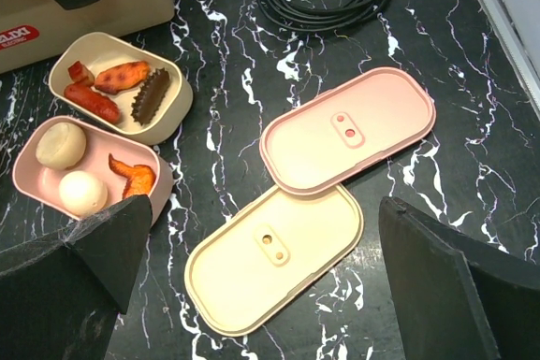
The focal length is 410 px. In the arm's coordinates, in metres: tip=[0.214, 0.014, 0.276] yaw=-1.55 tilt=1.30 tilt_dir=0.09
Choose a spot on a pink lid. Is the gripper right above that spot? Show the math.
Pink lid: pixel (371, 117)
Spot straight below the gripper: (337, 285)
Gap right in the picture ≈ 0.049 m
Gap up in the picture ≈ 0.170 m
Picture right, in the arm's axes = (cos(yaw), sin(yaw)) = (cos(-1.55), sin(-1.55)) = (0.021, -1.000)
Picture up, in the arm's axes = (-sin(yaw), cos(yaw)) = (1.000, 0.021)
Move = gap right * picture right + gap up * picture up = 0.049 * (0.021, -1.000) + 0.170 * (1.000, 0.021) = (0.171, -0.045) m
Target = tip + move = (0.214, 0.014) + (0.171, -0.045) = (0.385, -0.031) m
Distance to move = sqrt(0.171^2 + (-0.045)^2) = 0.177 m
Lined up (within 0.02 m)? 0.177 >= 0.02, so no
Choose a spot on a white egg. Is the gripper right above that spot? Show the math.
White egg: pixel (81, 189)
Spot straight below the gripper: (337, 285)
Gap right in the picture ≈ -0.263 m
Gap up in the picture ≈ 0.102 m
Picture right, in the arm's axes = (cos(yaw), sin(yaw)) = (cos(-1.55), sin(-1.55)) = (0.021, -1.000)
Picture up, in the arm's axes = (-sin(yaw), cos(yaw)) = (1.000, 0.021)
Move = gap right * picture right + gap up * picture up = -0.263 * (0.021, -1.000) + 0.102 * (1.000, 0.021) = (0.096, 0.265) m
Target = tip + move = (0.214, 0.014) + (0.096, 0.265) = (0.310, 0.279) m
Distance to move = sqrt(0.096^2 + 0.265^2) = 0.282 m
Lined up (within 0.02 m)? 0.282 >= 0.02, so no
